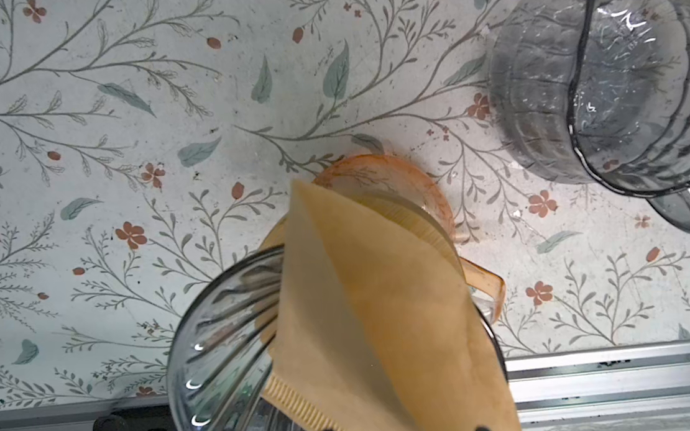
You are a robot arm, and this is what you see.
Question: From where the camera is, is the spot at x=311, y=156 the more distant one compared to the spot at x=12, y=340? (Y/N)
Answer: N

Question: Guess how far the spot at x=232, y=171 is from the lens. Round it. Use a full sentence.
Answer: The spot at x=232, y=171 sits 28cm from the camera.

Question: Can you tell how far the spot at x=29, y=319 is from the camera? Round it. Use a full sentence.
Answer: The spot at x=29, y=319 lies at roughly 35cm from the camera.

